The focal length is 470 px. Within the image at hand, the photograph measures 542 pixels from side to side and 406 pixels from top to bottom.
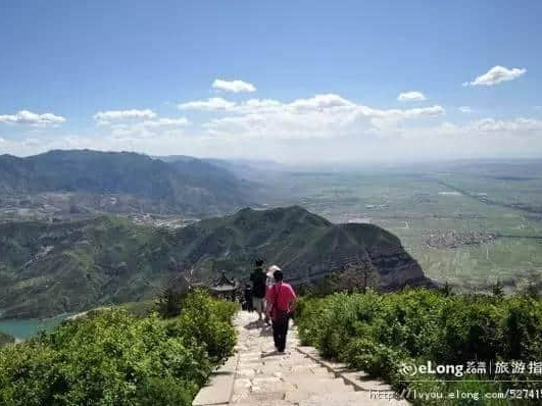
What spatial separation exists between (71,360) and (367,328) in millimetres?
6536

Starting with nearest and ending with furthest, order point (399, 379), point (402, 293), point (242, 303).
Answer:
1. point (399, 379)
2. point (402, 293)
3. point (242, 303)

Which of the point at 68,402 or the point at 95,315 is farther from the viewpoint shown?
the point at 95,315

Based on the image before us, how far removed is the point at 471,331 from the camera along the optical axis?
330 inches

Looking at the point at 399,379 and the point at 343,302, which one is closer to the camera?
the point at 399,379

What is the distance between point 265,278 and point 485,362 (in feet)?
40.9

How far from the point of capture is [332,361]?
12.0 m

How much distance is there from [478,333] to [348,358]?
357 cm

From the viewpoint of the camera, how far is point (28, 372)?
7688 mm

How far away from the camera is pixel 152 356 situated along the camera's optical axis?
8567mm

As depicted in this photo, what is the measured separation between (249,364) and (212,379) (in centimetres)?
209

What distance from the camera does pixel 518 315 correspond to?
7.84m

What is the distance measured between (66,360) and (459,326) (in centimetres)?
688

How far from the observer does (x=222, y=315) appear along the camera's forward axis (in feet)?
50.1

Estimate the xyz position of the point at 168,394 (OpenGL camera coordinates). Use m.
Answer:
(-1.56, -2.93, -7.08)

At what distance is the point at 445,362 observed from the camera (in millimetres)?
8566

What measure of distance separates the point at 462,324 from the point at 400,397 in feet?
6.70

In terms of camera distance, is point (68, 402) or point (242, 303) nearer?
point (68, 402)

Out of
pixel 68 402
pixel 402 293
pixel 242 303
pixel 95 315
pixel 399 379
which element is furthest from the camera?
pixel 242 303

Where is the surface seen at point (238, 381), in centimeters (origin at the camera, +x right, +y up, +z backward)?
(-70, -383, -997)

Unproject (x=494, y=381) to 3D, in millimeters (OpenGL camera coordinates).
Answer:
(3237, -2588, -6805)

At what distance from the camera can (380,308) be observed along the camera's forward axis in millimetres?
12319

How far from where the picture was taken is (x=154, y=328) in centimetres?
1029
